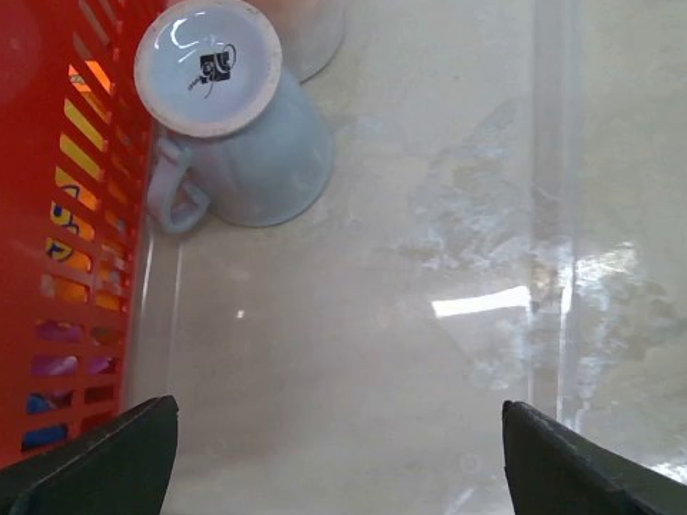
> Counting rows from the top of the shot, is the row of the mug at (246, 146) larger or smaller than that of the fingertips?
Smaller.
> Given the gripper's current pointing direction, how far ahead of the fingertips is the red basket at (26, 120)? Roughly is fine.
Roughly 11 centimeters.
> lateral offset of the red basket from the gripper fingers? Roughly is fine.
Left 11 centimeters.
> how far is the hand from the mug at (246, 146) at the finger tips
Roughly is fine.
Roughly 16 centimeters.
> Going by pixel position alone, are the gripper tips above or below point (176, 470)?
Above.
